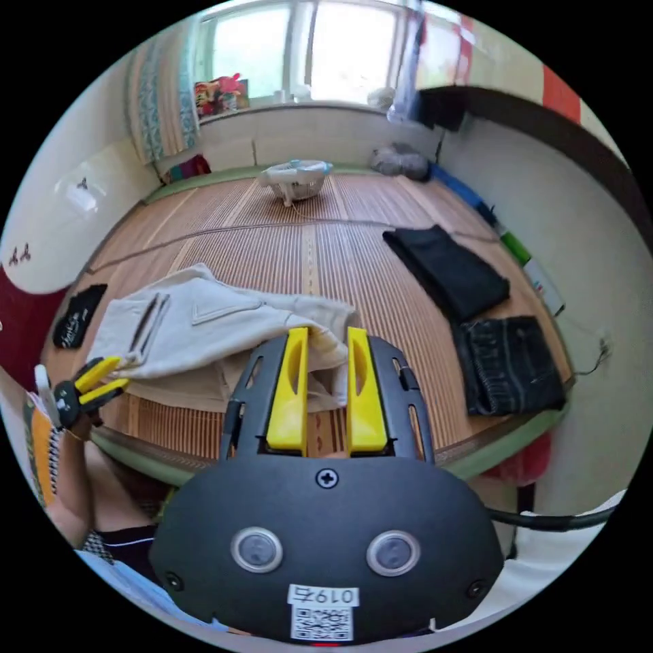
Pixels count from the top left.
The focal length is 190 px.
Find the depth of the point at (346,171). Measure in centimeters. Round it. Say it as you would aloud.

One hundred twenty-five centimetres

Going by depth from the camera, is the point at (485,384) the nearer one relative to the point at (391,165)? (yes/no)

Yes

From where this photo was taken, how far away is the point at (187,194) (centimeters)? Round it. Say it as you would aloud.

One hundred four centimetres

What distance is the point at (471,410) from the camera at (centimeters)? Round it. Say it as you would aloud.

Thirty-seven centimetres

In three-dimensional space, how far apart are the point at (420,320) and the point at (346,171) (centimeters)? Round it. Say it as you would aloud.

One hundred forty-nine centimetres

